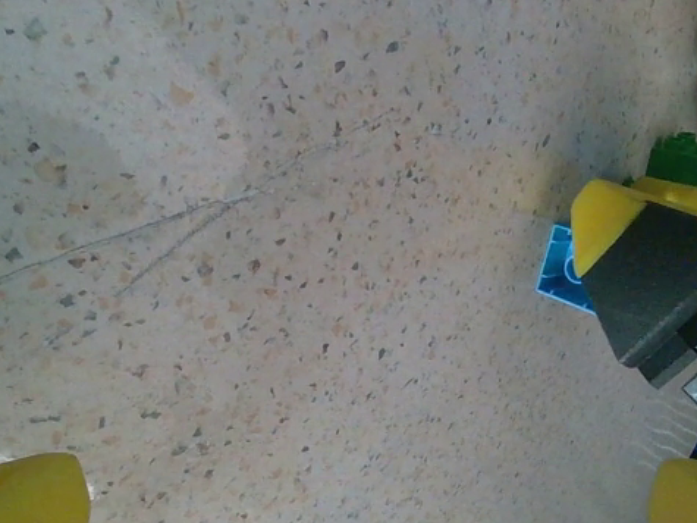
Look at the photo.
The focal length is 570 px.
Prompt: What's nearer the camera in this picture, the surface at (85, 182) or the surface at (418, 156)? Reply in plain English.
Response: Between the surface at (85, 182) and the surface at (418, 156), the lens is nearest to the surface at (85, 182).

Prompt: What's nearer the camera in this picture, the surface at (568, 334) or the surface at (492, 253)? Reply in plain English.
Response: Between the surface at (568, 334) and the surface at (492, 253), the lens is nearest to the surface at (492, 253).

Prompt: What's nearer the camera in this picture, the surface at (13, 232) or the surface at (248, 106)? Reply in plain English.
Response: Between the surface at (13, 232) and the surface at (248, 106), the lens is nearest to the surface at (13, 232).

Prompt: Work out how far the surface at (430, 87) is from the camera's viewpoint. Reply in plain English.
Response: The picture puts the surface at (430, 87) at a depth of 16.6 cm.

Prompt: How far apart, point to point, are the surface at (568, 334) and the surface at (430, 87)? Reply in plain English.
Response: Going straight from the surface at (568, 334) to the surface at (430, 87) covers 18.7 cm.

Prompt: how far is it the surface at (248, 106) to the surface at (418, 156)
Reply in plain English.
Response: The surface at (418, 156) lies at a distance from the surface at (248, 106) of about 6.2 cm.

